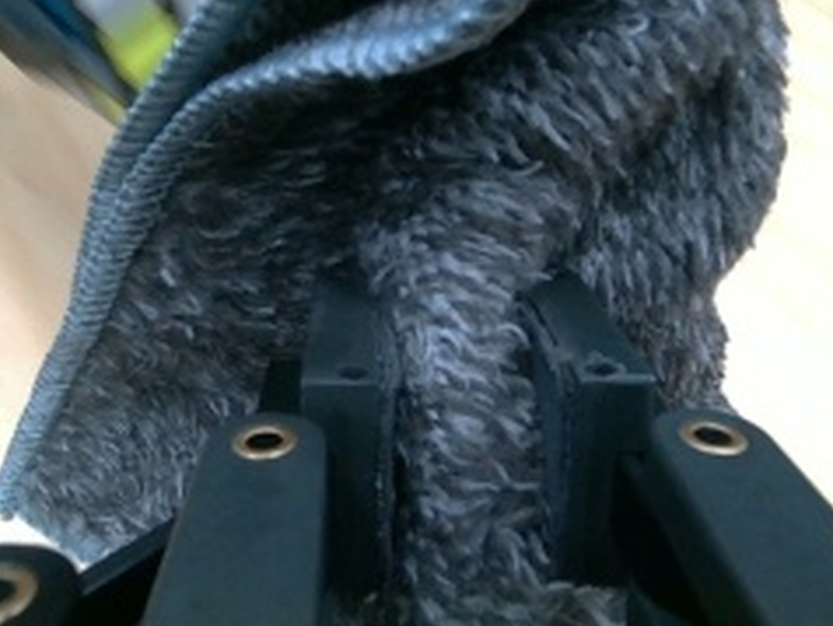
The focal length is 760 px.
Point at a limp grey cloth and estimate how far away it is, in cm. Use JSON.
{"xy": [477, 141], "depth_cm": 9.0}
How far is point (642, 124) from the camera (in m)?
0.088
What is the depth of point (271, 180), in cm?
9.5
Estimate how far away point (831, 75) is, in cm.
36.5
